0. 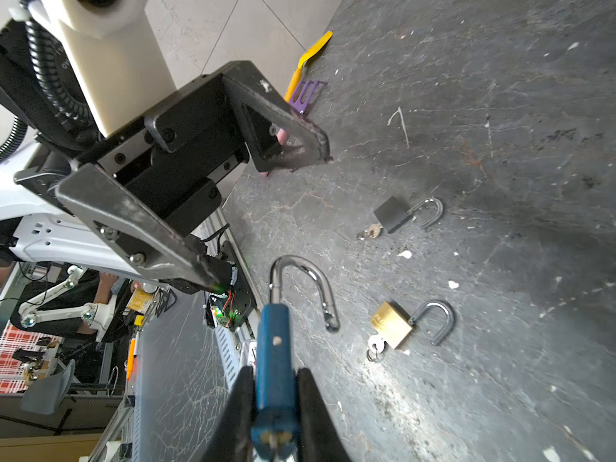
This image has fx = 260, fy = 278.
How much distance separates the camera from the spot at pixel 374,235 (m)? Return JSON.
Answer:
{"answer_m": 0.319}
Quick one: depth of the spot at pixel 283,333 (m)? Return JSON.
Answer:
{"answer_m": 0.089}
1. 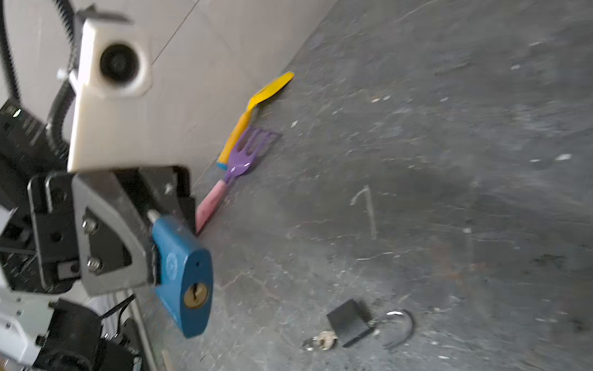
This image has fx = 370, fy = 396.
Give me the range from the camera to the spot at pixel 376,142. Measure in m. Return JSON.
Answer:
{"answer_m": 0.470}
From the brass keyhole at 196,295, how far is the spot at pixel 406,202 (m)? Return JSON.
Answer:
{"answer_m": 0.296}
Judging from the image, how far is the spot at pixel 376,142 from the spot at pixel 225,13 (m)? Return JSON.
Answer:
{"answer_m": 0.433}
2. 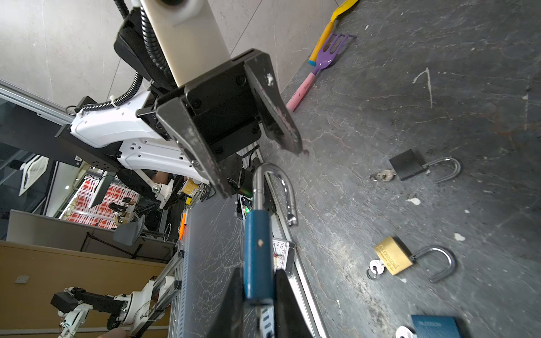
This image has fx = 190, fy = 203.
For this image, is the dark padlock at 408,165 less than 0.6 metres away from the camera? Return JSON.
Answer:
{"answer": true}
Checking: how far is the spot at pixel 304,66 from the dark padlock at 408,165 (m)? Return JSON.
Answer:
{"answer_m": 0.425}
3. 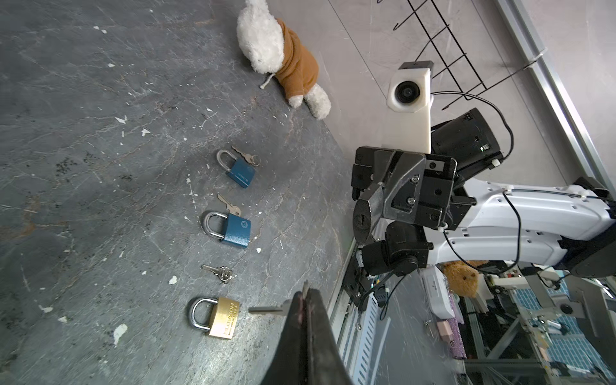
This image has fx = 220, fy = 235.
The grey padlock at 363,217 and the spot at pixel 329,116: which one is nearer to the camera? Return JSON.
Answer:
{"answer": "grey padlock at 363,217"}
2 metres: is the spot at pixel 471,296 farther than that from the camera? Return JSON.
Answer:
{"answer": false}
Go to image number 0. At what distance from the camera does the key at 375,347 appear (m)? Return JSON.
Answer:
{"answer_m": 0.274}
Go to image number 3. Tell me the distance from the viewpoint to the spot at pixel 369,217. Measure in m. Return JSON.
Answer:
{"answer_m": 0.142}
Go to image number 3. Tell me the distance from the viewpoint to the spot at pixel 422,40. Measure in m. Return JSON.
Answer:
{"answer_m": 0.551}
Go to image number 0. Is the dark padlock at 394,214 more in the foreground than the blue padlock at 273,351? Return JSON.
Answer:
{"answer": false}
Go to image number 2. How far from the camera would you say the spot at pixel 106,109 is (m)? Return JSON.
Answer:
{"answer_m": 0.324}
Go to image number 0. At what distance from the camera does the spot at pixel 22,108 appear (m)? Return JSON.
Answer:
{"answer_m": 0.147}
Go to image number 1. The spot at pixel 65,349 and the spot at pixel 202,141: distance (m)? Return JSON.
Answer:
{"answer_m": 0.487}
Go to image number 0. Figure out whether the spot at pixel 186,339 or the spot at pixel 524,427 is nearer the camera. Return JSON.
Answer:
{"answer": "spot at pixel 524,427"}
